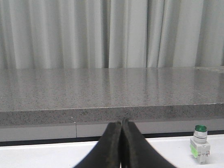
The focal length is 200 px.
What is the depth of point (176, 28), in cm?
115.7
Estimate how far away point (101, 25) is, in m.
1.060
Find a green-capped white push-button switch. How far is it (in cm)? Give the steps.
Position in the image: (200, 144)
Edge pixels: (196, 125), (203, 163)
Apparent size = sqrt((203 - 196)^2 + (163 - 125)^2) = 39 px
Real size: about 8.5 cm
Depth = focal length * real size / apparent size = 200 * 8.5 / 39 = 43.6 cm
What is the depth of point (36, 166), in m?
0.438
